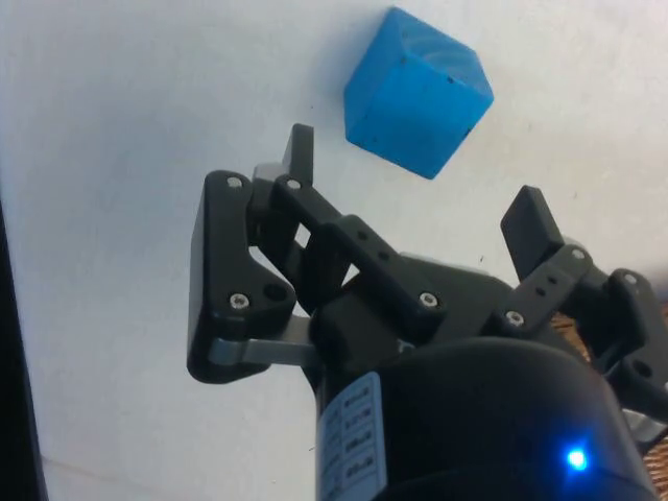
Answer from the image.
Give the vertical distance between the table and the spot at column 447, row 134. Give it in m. 0.049 m
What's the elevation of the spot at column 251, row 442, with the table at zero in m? 0.000 m
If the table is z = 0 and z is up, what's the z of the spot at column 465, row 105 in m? 0.050 m
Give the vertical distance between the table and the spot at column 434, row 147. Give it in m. 0.049 m
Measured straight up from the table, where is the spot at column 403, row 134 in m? 0.049 m
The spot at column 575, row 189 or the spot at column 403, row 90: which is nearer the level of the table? the spot at column 575, row 189
